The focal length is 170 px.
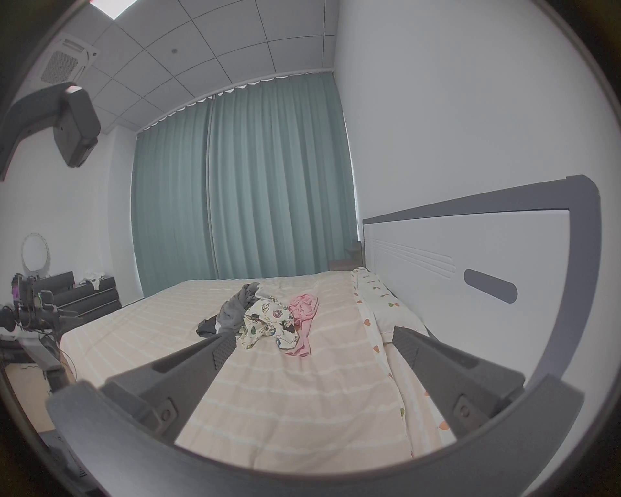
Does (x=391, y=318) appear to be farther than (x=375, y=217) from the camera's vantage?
No

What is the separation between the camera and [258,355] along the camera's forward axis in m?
0.511

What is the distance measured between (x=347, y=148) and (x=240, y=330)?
189.3 cm

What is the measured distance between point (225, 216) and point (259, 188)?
1.677ft

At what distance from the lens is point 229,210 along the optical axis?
5.813 ft

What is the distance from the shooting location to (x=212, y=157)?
1.698 meters

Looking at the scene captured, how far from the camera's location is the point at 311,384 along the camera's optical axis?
0.369m

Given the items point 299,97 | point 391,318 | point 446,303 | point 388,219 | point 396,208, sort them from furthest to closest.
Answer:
1. point 299,97
2. point 388,219
3. point 396,208
4. point 391,318
5. point 446,303

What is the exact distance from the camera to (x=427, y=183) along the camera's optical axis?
44.9 centimetres

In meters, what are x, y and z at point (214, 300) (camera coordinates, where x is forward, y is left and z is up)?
(1.052, 0.674, -0.363)

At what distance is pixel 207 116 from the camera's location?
1.639 meters

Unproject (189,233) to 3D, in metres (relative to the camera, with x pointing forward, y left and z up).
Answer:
(1.817, 1.513, 0.189)

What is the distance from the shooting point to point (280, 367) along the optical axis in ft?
1.479

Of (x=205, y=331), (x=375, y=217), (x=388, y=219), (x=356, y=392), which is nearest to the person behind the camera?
(x=356, y=392)

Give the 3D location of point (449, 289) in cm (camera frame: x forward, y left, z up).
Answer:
(37.2, -38.5, -11.2)

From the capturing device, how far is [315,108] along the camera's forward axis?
63.02 inches

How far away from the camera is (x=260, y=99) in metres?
1.602

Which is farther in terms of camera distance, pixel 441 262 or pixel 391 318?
pixel 391 318

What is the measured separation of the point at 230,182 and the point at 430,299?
2046 mm

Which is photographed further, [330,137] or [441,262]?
[330,137]

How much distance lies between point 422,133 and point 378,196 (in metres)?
0.581

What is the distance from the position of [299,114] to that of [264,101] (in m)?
0.510

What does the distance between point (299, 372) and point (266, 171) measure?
5.985 feet
